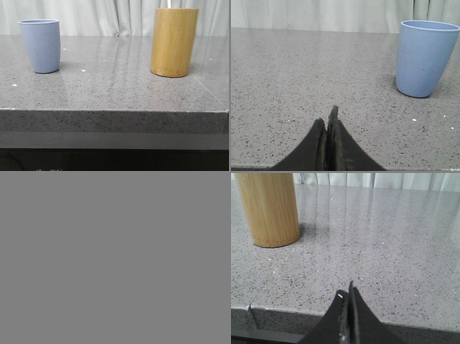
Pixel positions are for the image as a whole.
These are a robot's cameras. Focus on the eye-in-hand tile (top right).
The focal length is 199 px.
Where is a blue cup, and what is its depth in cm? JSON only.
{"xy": [425, 58], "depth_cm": 27.4}
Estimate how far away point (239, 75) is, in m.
0.368
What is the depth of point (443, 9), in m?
0.727
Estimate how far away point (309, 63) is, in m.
0.438
